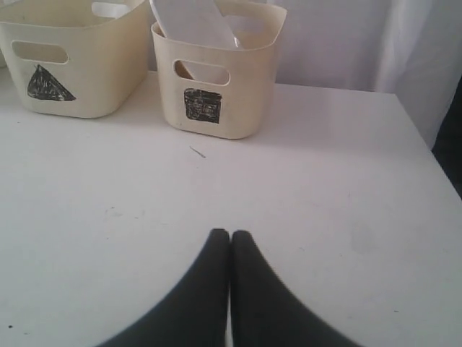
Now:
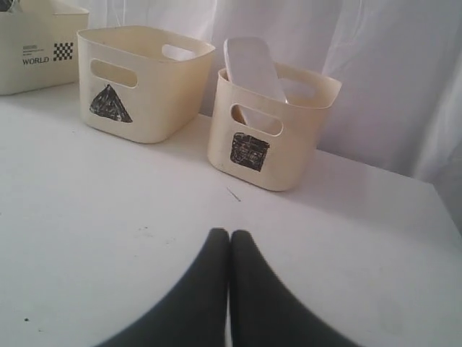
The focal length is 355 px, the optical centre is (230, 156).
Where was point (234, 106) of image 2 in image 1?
[176, 63]
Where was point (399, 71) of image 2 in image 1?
out of view
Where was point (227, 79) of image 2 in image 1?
[161, 34]
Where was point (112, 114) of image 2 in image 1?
[53, 95]
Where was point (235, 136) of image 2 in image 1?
[186, 93]
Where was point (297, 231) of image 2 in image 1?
[265, 175]
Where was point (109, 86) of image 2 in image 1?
[40, 66]
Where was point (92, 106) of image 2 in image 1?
[29, 91]
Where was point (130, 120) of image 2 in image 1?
[73, 97]
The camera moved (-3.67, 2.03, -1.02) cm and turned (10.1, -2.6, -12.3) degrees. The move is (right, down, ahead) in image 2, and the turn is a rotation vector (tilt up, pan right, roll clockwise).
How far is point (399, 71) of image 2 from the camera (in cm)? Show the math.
In image 1: out of view, so can't triangulate
Estimated depth ≈ 69.5 cm
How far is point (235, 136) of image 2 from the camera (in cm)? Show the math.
In image 1: (186, 93)
Lens distortion: small
Corrected for the turn = (186, 93) rotated by (-10.1, 2.6, 12.3) degrees = (210, 150)
Shift in x = 210 - 235 = -25 px
Pixels from centre = 210 - 230 = -20 px
Depth = (focal length × move right - pixels from centre × move ahead) / shift = (355 × (-3.67) - (-20) × (-1.02)) / (-25) = (-1302.85 - 20.4) / (-25) = -1323.25 / (-25) = 52.9 cm
